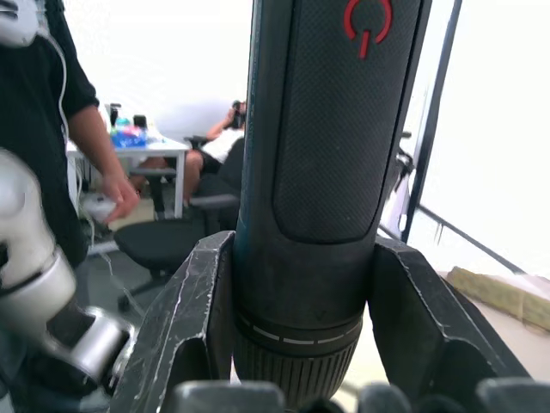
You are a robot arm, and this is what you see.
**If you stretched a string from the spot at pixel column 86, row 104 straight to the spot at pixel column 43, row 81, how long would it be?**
14.2 centimetres.

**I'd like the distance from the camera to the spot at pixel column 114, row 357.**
32.3 centimetres.

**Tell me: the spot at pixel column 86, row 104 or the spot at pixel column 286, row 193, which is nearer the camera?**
The spot at pixel column 286, row 193.

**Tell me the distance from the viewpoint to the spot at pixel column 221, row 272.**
7.4 centimetres.

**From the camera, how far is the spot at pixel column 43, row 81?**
62.5 centimetres.

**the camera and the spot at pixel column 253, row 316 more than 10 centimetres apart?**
Nope.

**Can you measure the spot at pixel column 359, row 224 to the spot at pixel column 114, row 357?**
33.5 centimetres.

